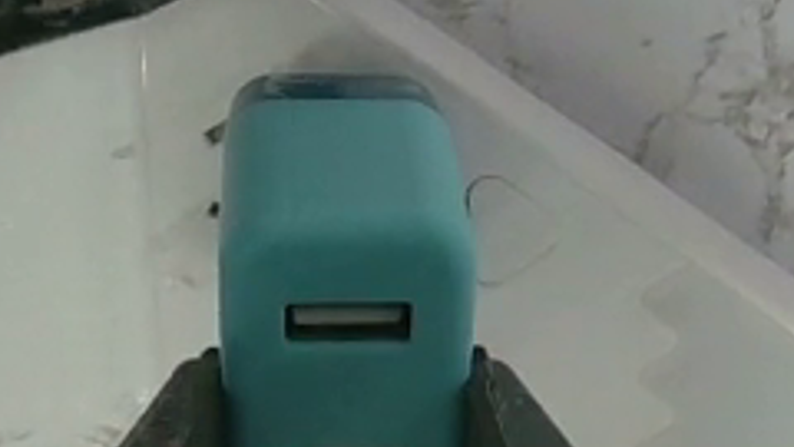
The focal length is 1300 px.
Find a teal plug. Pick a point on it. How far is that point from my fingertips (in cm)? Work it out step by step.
Where the fingertips would meet: at (347, 389), depth ≈ 14.9 cm
Teal plug: at (345, 279), depth ≈ 13.0 cm
Ahead = object depth - fingertip depth = 13.0 - 14.9 = -1.9 cm
Right of the fingertips ≈ 0.0 cm
Down from the fingertips ≈ -1.4 cm
Total distance = √(ahead² + right² + down²) = √((-1.9)² + 0.0² + (-1.4)²) = 2.4 cm
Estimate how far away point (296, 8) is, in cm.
20.9
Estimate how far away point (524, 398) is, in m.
0.130
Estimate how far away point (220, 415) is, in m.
0.132
